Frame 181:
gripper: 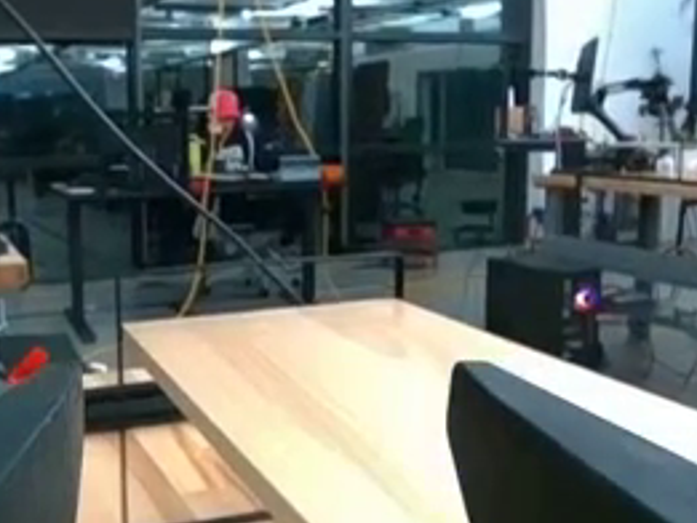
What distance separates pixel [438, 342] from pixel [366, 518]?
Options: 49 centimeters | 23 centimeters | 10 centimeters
23 centimeters

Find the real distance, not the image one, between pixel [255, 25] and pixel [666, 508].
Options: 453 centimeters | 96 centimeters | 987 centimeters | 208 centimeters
453 centimeters

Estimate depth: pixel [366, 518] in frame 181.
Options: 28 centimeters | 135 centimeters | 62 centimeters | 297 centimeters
28 centimeters

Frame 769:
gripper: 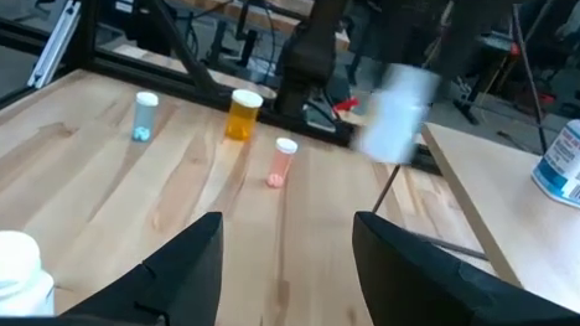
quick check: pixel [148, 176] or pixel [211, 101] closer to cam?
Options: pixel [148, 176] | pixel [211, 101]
pixel [148, 176]

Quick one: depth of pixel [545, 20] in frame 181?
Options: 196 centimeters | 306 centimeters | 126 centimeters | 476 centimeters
476 centimeters

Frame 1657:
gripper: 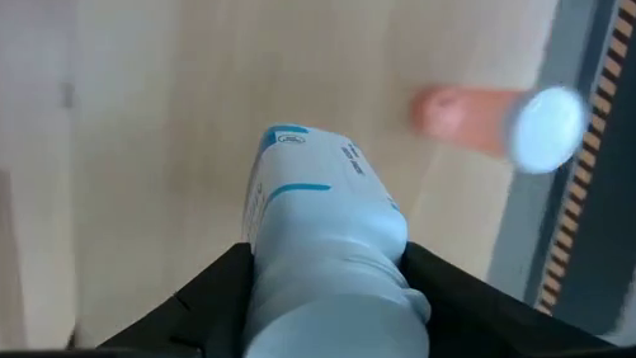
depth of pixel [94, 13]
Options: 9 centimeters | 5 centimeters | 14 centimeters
14 centimeters

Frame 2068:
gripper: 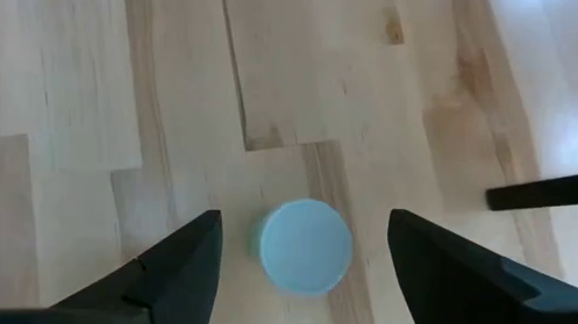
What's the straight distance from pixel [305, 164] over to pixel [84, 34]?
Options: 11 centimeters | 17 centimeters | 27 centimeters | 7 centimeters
11 centimeters

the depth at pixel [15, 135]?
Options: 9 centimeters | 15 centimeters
15 centimeters

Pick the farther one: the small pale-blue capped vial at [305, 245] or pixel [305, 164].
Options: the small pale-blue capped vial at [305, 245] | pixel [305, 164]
pixel [305, 164]

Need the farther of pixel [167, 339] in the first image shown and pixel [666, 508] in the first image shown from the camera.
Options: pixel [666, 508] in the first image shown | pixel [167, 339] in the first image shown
pixel [167, 339] in the first image shown

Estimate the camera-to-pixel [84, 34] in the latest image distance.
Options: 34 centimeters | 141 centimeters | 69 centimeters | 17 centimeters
17 centimeters

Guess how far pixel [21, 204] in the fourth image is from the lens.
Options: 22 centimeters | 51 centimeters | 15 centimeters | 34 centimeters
15 centimeters

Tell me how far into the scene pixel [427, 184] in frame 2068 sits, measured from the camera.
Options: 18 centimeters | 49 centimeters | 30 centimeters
18 centimeters

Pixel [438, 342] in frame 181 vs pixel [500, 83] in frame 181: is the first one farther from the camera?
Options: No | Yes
No

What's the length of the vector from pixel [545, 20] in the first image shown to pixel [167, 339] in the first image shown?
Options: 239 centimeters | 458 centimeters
458 centimeters

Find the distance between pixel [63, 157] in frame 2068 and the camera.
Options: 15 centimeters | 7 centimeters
15 centimeters

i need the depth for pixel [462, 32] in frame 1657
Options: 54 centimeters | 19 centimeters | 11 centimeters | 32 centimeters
19 centimeters

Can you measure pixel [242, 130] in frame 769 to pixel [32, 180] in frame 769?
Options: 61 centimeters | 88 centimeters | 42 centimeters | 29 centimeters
29 centimeters

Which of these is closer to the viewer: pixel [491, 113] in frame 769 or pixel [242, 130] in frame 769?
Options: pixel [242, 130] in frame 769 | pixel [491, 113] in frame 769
pixel [242, 130] in frame 769

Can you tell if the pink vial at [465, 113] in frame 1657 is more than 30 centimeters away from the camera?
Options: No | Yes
No

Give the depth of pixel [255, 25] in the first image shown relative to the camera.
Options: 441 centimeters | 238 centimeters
441 centimeters

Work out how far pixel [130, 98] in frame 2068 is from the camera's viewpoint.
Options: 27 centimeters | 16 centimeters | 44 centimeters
16 centimeters

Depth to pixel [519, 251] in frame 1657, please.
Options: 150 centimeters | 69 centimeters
150 centimeters

